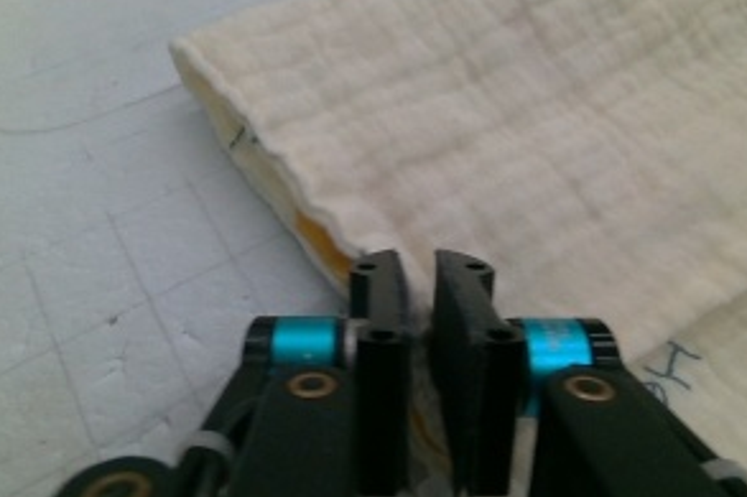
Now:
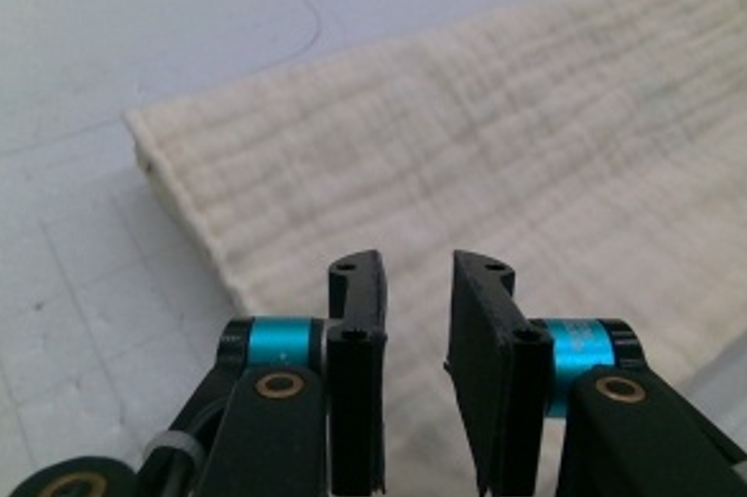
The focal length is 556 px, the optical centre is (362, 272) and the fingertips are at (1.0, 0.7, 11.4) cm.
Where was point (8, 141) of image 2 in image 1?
[63, 113]
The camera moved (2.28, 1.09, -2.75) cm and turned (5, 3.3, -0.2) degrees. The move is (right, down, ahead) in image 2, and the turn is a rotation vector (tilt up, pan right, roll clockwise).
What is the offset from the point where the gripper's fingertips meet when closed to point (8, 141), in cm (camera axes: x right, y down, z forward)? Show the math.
Same point in image 1: (63, 113)
Lens distortion: small, but the parallax is too slight for a reliable depth
Depth ≈ 16.8 cm
Right of the camera = (x - centre x) × depth / focal length = (8 - 362) × 16.8 / 556 = -10.7 cm
Down from the camera = (y - centre y) × depth / focal length = (141 - 272) × 16.8 / 556 = -4.0 cm
Offset = (right, down, depth) - fingertips = (-10.7, -4.0, 16.8) - (1.0, 0.7, 11.4) = (-11.7, -4.7, 5.4) cm
Between the fingers? no
